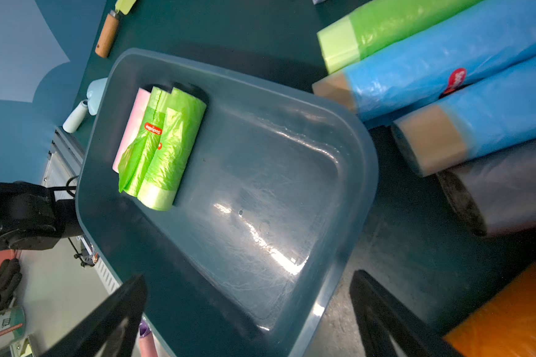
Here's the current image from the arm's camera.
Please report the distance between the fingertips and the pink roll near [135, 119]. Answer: About 11.7 inches.
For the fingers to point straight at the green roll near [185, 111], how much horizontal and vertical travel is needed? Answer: 2.9 inches left, then 1.4 inches up.
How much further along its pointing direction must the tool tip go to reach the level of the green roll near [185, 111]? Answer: About 7.9 inches.
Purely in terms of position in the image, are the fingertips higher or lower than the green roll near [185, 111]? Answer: Lower.
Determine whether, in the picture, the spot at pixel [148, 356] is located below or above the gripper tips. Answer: Below.
